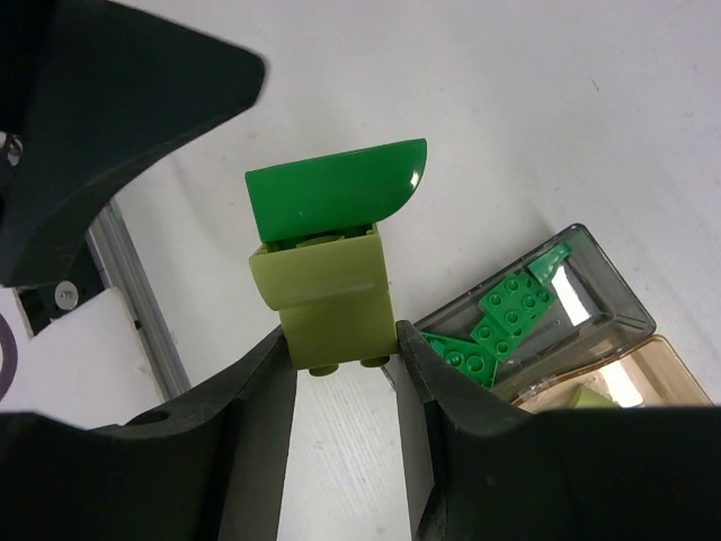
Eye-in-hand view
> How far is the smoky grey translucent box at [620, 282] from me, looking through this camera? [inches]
Approx. 10.5 inches
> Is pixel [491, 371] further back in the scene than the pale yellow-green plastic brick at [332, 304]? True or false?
True
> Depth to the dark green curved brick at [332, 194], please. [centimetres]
Approx. 11.9 centimetres
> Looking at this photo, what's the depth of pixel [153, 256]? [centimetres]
Approx. 43.1 centimetres
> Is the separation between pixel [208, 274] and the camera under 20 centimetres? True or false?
False
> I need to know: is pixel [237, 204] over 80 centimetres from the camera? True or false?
False
